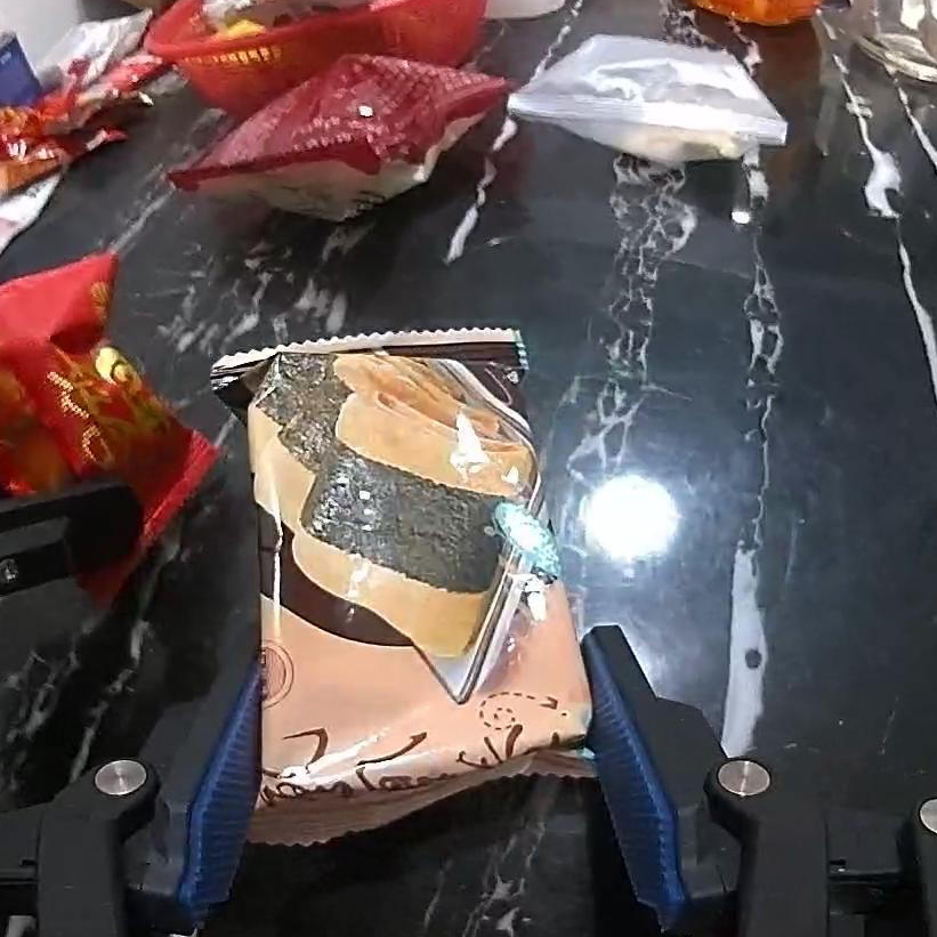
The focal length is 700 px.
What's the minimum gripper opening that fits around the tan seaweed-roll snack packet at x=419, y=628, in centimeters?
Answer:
5.0 cm
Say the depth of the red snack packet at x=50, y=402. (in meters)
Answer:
0.133 m
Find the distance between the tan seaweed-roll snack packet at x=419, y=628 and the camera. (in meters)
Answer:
0.110 m
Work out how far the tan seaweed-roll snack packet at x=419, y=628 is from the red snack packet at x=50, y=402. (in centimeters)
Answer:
9.1 cm
